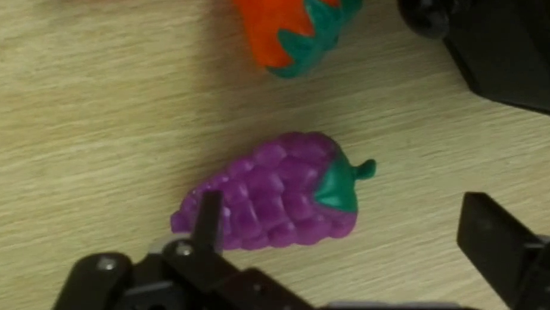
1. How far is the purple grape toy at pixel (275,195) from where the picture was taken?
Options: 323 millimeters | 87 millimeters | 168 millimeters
168 millimeters
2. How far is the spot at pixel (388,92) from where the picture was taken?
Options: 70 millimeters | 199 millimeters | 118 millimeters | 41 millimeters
199 millimeters
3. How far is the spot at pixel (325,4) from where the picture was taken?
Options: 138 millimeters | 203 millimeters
138 millimeters
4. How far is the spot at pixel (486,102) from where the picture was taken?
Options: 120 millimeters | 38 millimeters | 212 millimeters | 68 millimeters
212 millimeters
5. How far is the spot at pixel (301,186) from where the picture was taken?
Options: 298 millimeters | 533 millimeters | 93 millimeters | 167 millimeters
167 millimeters
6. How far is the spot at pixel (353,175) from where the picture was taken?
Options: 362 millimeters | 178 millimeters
178 millimeters
